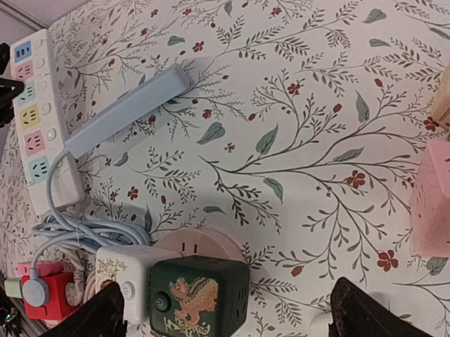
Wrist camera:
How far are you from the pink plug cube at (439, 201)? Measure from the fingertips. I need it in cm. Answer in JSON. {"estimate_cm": 13.0}
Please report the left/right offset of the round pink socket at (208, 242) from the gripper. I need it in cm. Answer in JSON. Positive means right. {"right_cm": -1.5}
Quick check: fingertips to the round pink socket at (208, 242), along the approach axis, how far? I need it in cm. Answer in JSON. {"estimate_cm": 12.4}
